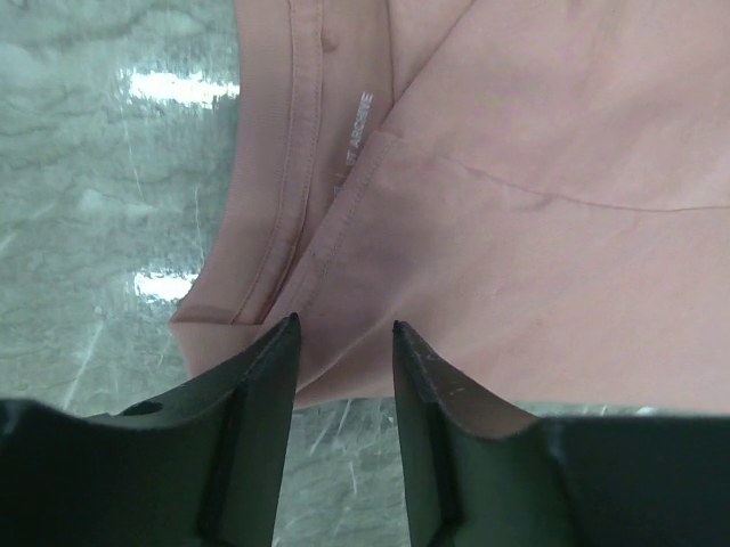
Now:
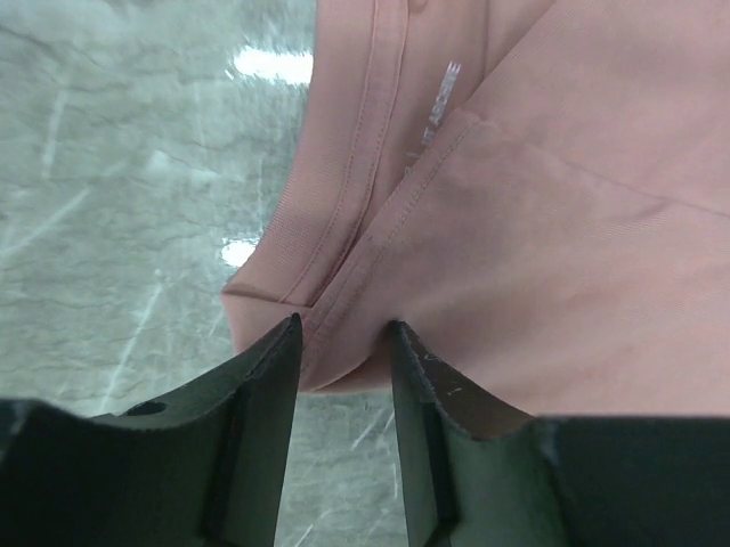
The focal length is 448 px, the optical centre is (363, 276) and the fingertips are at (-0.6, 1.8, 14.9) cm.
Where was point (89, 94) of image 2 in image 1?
[9, 138]
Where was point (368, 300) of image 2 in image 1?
[317, 313]
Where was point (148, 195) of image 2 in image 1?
[82, 234]
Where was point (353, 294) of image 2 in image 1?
[302, 309]
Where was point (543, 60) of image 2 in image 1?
[440, 89]
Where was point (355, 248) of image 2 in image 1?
[299, 265]
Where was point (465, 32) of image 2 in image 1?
[374, 65]
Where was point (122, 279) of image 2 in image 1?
[60, 321]
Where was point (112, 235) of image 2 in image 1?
[44, 277]
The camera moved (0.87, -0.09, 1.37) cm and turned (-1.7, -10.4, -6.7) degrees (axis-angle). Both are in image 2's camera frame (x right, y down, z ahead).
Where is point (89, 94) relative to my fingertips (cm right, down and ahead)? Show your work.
In image 1: (9, 138)
Lens distortion: small
Without the rotation = (9, 138) rotated by (1.7, 10.4, 6.7) degrees = (139, 107)
Parallax in x = 139 - 89 = 50 px
Pixels from centre = 139 - 363 = -224 px
Depth = (focal length * move right - pixels from centre * move ahead) / parallax = (448 * 0.87 - (-224) * 1.37) / 50 = (389.76 - (-306.88)) / 50 = 696.64 / 50 = 13.9 cm
Right of the camera = (x - centre x) * depth / focal length = (89 - 363) * 13.9 / 448 = -8.5 cm
Down from the camera = (y - centre y) * depth / focal length = (94 - 276) * 13.9 / 448 = -5.6 cm
Offset = (right, down, depth) - fingertips = (-8.5, -5.6, 13.9) - (-0.6, 1.8, 14.9) = (-7.9, -7.4, -1.0) cm
Would the fingertips close on that exact spot? no
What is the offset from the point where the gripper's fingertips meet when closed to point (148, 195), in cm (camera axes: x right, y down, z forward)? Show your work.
In image 1: (82, 234)
Lens distortion: small
Without the rotation = (82, 234) rotated by (1.7, 10.4, 6.7) degrees = (190, 199)
Parallax in x = 190 - 148 = 42 px
Pixels from centre = 190 - 363 = -173 px
Depth = (focal length * move right - pixels from centre * move ahead) / parallax = (448 * 0.87 - (-173) * 1.37) / 42 = (389.76 - (-237.01)) / 42 = 626.77 / 42 = 14.9 cm
Right of the camera = (x - centre x) * depth / focal length = (148 - 363) * 14.9 / 448 = -7.2 cm
Down from the camera = (y - centre y) * depth / focal length = (195 - 276) * 14.9 / 448 = -2.7 cm
Offset = (right, down, depth) - fingertips = (-7.2, -2.7, 14.9) - (-0.6, 1.8, 14.9) = (-6.6, -4.5, 0.0) cm
Would the fingertips close on that exact spot? no
